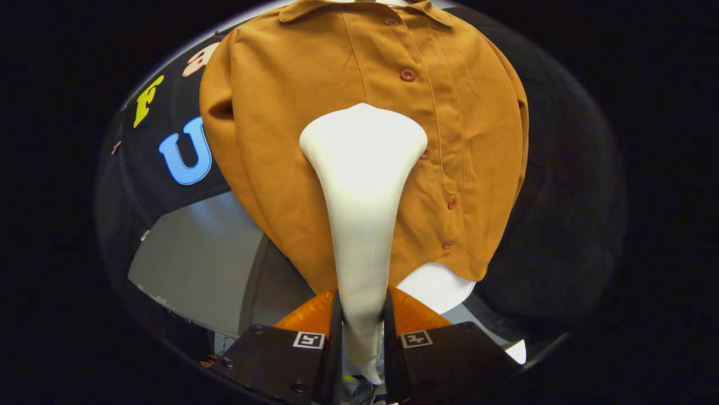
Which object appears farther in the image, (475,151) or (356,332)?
(475,151)

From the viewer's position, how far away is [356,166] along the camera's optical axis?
0.378 ft

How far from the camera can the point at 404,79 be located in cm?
13.3

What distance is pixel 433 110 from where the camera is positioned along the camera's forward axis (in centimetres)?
15.6

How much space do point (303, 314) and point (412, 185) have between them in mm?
169

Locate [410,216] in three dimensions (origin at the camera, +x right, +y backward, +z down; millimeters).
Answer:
(54, -208, 9)

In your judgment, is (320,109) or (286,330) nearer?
(286,330)

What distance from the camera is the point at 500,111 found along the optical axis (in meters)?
0.160

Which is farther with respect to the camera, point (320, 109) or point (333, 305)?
point (320, 109)

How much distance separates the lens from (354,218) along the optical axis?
0.111 m

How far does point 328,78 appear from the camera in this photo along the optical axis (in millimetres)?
125

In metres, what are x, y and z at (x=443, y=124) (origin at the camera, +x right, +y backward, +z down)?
(0.085, -0.165, -0.106)

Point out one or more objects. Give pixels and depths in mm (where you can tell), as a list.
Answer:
- brown shirt (314,84): 126 mm
- white form (438,287)
- white steamer (362,185): 112 mm

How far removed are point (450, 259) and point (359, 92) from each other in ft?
1.000

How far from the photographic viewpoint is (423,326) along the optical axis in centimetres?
7.8

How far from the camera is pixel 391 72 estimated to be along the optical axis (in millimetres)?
130

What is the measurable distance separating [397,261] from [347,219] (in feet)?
0.521

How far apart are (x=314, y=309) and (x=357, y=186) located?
95mm
